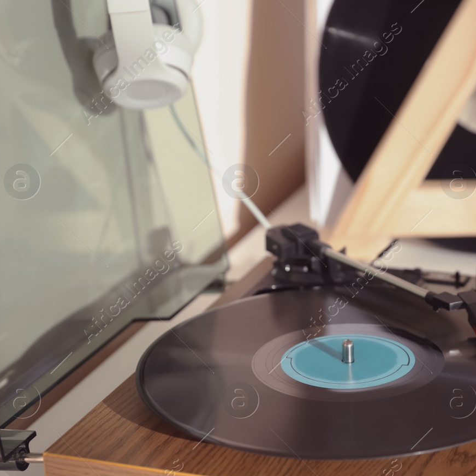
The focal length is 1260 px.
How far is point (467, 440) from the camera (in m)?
0.812
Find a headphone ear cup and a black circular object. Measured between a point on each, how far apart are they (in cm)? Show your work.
Headphone ear cup: at (144, 73), depth: about 102.2 cm
Black circular object: at (343, 420), depth: about 83.6 cm
Offset in the image plane: about 30.8 cm
Depth offset = 102.2 - 83.6 = 18.6 cm
Total distance = sqrt(offset in the image plane^2 + depth offset^2) = sqrt(30.8^2 + 18.6^2) = 36.0 cm
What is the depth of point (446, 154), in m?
1.304
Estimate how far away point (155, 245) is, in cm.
115.2
